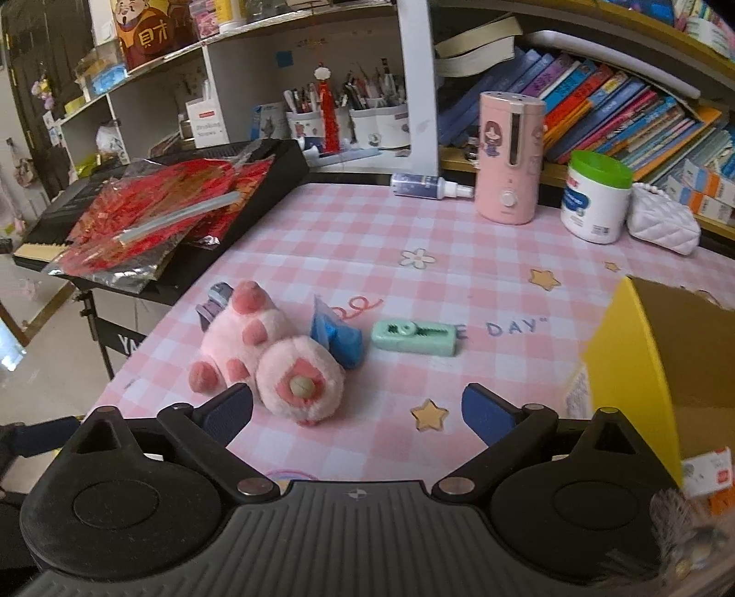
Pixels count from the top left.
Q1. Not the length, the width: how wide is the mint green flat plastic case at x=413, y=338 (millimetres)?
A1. 26mm

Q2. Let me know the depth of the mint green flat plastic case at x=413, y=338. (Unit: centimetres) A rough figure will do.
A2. 28cm

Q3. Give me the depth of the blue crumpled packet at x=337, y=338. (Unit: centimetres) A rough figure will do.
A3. 26cm

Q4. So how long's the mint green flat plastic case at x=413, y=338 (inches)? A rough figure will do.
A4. 3in

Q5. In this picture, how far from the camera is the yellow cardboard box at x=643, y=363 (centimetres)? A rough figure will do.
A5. 12cm

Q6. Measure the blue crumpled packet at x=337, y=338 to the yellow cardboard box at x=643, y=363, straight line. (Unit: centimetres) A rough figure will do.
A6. 20cm

